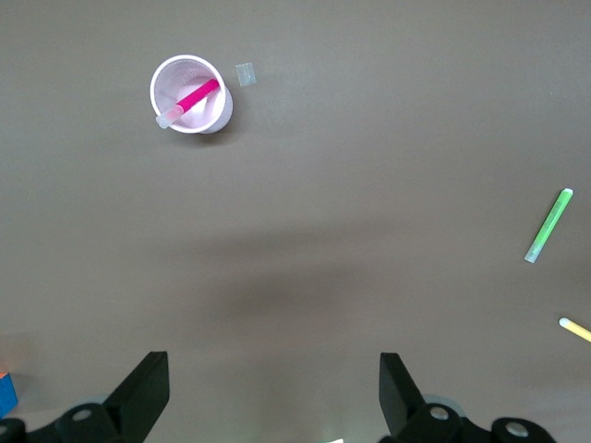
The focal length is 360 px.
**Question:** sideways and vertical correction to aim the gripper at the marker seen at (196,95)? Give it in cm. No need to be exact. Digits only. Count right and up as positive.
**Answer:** -12, +21

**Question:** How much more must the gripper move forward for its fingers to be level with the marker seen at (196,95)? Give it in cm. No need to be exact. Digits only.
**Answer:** 32

